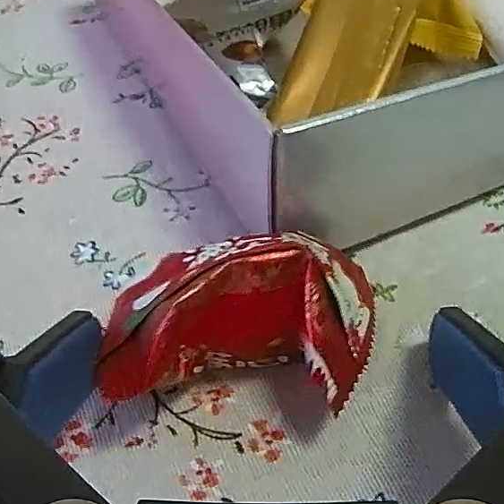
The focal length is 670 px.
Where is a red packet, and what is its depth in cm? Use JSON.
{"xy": [276, 299], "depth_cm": 13.5}
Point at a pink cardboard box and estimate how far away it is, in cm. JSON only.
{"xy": [355, 174], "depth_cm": 16.7}
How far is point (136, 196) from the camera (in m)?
0.207
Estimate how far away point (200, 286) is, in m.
0.130
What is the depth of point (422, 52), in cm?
26.6
